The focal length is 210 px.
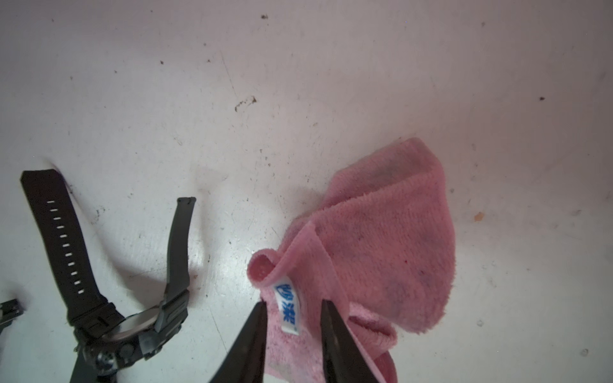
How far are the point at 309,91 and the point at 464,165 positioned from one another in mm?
119

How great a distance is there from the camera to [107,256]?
0.584ft

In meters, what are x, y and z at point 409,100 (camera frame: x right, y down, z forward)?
(0.078, -0.058, 0.147)

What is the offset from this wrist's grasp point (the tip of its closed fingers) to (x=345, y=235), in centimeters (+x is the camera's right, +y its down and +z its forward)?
(3.2, -2.4, 4.6)

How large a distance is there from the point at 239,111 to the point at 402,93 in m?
0.114

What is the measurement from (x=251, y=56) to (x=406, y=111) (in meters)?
0.114

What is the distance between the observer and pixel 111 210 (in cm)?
17.3

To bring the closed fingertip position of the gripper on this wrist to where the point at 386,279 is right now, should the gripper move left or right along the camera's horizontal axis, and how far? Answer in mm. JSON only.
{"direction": "right", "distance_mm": 57}

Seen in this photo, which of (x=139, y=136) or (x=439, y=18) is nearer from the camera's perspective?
(x=439, y=18)

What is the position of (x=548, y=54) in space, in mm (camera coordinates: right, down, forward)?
(163, -82, 138)

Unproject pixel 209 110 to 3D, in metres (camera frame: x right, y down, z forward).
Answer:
(-0.063, -0.055, 0.156)

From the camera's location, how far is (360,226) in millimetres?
140

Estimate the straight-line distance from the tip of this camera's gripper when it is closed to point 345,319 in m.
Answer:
0.024

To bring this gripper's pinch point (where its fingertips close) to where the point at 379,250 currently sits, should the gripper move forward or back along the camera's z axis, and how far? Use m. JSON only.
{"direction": "forward", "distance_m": 0.044}

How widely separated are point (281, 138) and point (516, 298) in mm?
206

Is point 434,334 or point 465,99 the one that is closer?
point 465,99

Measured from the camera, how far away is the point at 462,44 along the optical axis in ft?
0.463

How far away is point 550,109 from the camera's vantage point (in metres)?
0.142

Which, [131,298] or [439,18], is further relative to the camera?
[131,298]

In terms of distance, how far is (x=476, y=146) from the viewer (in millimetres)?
148

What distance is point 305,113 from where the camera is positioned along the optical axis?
0.152m

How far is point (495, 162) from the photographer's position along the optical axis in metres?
0.148

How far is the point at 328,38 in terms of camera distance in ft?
0.479

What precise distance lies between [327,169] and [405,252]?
0.238 feet

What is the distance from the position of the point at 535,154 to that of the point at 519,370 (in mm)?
154
